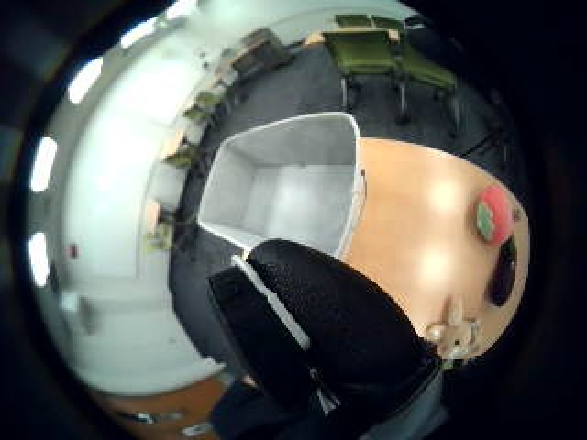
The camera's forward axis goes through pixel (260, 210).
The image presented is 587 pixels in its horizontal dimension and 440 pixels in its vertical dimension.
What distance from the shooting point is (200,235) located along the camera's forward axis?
2.08 meters

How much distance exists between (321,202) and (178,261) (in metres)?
2.96

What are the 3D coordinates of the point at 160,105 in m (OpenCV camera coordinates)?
(-1.947, -2.048, 1.948)

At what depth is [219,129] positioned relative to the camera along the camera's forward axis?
8.087 feet

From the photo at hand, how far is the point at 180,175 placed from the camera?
2.66 meters

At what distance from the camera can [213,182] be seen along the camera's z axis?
36.5 centimetres

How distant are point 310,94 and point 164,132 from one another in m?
2.62

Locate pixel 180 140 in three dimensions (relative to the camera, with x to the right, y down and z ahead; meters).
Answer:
(-1.155, -1.018, 1.740)

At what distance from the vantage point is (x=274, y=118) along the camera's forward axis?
1.62 metres

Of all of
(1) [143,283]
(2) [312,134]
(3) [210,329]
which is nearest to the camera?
(2) [312,134]

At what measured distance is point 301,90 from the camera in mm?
1441

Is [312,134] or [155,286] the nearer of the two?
[312,134]

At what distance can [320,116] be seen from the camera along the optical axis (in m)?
0.17

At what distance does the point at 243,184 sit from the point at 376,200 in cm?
35.2

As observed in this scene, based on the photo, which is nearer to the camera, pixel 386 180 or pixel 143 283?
pixel 386 180

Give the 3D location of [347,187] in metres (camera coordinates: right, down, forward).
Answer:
(0.171, -0.045, 0.253)

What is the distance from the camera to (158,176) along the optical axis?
233.6cm

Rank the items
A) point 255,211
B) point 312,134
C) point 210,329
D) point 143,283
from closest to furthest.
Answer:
point 312,134, point 255,211, point 210,329, point 143,283

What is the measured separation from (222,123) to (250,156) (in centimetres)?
266.2

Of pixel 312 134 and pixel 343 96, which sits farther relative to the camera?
pixel 343 96

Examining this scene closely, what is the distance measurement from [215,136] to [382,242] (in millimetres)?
2929

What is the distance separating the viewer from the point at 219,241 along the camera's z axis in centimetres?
177.8

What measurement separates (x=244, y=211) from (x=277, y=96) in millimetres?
2096
